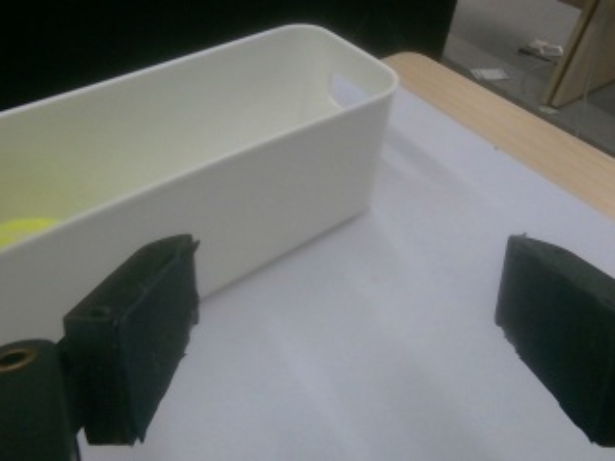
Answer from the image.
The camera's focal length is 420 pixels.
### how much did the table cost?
Can't tell its price from a photo

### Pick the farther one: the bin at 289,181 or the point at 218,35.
The point at 218,35.

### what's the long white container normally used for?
It's normally used for storing and organising small items.

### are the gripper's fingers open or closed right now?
Open, wide apart

